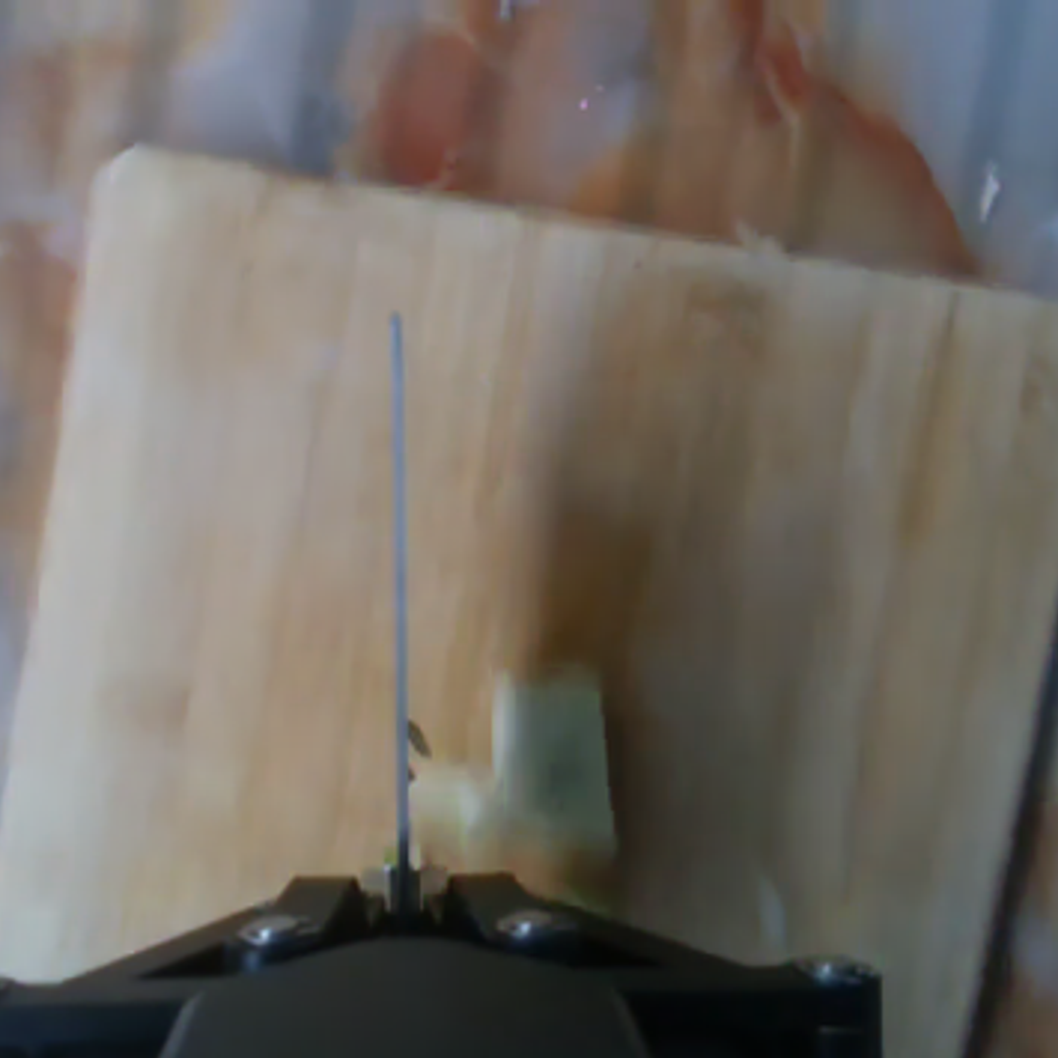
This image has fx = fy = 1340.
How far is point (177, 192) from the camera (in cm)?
30.6
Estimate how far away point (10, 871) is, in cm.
31.8
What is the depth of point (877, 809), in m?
0.319
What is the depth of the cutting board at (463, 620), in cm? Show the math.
Actual span: about 23.4 cm
Edges: (42, 557), (1032, 705)
Apparent span = sqrt((1032 - 42)^2 + (705 - 557)^2) = 1001 px
Distance from the camera = focal length * actual span / apparent span = 1340 * 23.4 / 1001 = 31.3 cm
